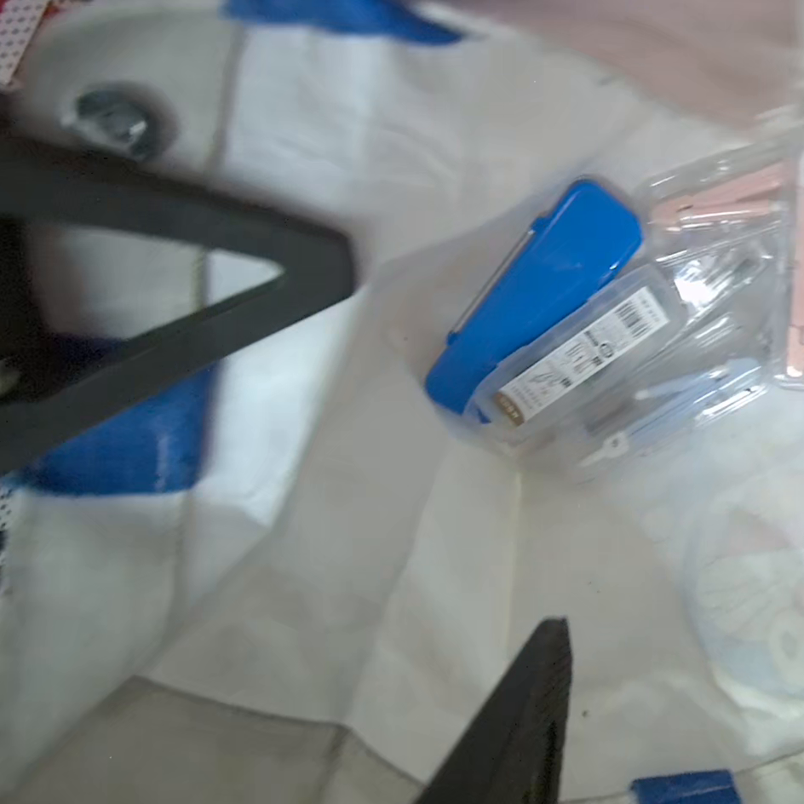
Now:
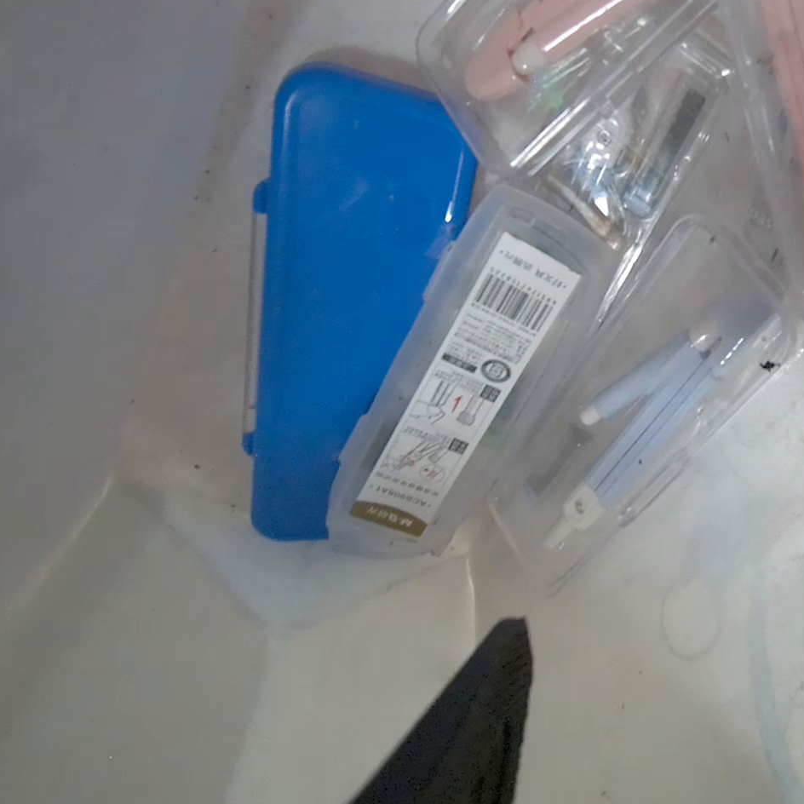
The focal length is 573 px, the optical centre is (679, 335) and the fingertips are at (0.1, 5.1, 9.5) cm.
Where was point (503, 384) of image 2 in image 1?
[605, 359]
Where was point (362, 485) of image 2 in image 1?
[506, 383]
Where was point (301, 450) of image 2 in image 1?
[477, 352]
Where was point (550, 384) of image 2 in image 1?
[625, 371]
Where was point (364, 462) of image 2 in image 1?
[512, 371]
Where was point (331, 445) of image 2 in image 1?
[496, 356]
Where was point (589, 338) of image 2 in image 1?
[655, 355]
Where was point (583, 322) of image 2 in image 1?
[656, 345]
